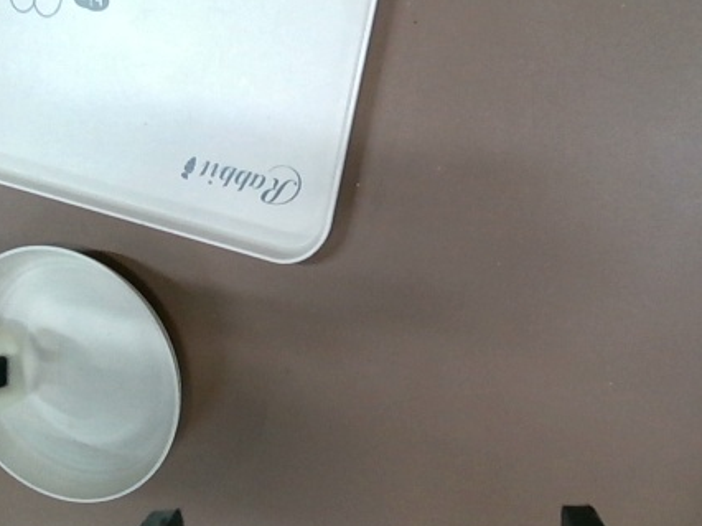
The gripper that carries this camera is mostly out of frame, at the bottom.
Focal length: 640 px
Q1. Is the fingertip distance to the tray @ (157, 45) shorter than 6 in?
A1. nope

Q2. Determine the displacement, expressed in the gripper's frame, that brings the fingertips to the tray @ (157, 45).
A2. 6.3 in left, then 7.5 in up, then 11.2 in forward

